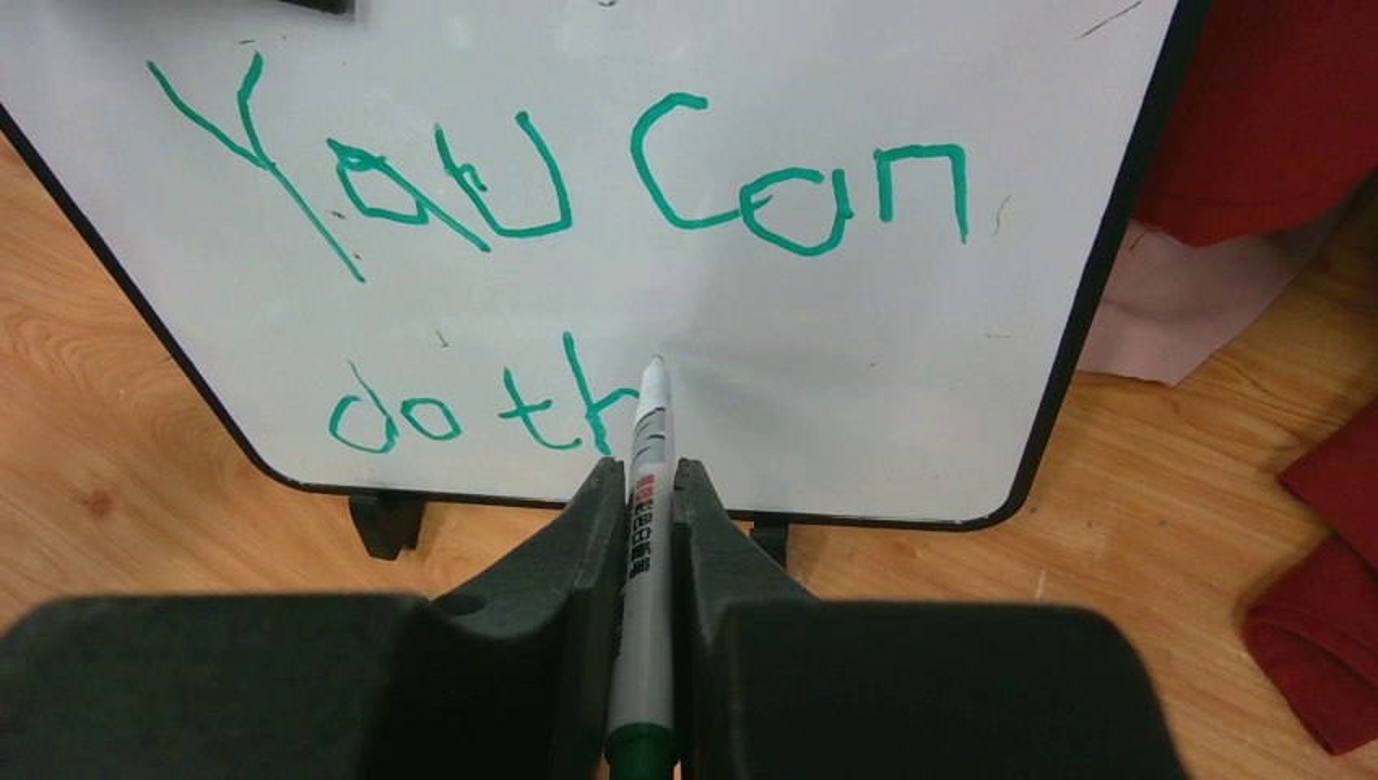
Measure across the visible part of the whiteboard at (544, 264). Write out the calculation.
Physical size ≈ 30.4 cm
Edges: (108, 264), (1107, 264)
Apparent size = 1107 - 108 = 999 px
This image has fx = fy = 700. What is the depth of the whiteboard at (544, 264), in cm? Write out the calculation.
Distance = focal length · physical size / apparent size = 700 · 30.4 / 999 = 21.3 cm
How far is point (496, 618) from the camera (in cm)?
6.5
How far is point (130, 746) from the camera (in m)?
0.030
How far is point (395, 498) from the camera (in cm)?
29.1
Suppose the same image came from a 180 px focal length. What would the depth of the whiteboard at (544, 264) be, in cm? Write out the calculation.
Distance = focal length · physical size / apparent size = 180 · 30.4 / 999 = 5.5 cm
